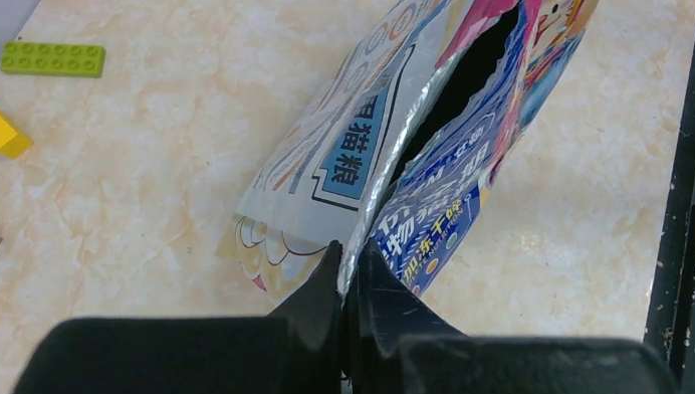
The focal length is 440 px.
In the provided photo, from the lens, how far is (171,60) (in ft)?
1.496

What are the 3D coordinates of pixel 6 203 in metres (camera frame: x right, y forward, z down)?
(-0.323, 0.412, 0.006)

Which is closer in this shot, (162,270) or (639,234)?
(162,270)

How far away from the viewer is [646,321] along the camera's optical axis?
1.366 ft

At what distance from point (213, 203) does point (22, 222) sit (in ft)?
0.581

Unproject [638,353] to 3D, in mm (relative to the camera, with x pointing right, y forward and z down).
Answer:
(22, 33, 12)

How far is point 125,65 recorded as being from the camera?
452 mm

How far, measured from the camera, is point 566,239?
0.432 metres

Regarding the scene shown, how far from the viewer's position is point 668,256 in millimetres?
434

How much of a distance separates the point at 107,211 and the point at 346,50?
29.1 cm

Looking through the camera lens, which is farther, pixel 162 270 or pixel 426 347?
pixel 162 270

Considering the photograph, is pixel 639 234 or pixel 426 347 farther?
pixel 639 234

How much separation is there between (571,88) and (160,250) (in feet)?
1.515

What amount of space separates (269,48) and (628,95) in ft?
1.312

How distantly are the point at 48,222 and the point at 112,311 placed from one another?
106mm

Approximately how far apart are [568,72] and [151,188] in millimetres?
461

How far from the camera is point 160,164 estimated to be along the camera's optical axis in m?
0.429

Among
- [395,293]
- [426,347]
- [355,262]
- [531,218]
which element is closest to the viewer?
[426,347]

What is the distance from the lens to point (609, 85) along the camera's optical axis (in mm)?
476

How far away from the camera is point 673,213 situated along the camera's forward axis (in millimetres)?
446

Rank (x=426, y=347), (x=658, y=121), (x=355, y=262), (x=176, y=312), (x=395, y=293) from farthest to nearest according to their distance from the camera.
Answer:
1. (x=658, y=121)
2. (x=176, y=312)
3. (x=355, y=262)
4. (x=395, y=293)
5. (x=426, y=347)

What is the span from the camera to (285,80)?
45.7cm

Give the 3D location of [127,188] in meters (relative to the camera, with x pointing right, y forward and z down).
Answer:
(-0.214, 0.422, -0.008)
